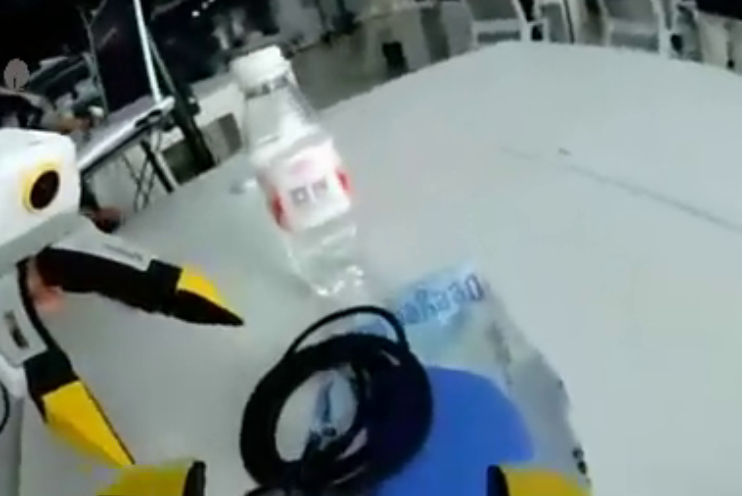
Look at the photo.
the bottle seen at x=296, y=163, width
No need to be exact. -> about 5 centimetres
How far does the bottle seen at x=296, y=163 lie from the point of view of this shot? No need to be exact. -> about 24 centimetres
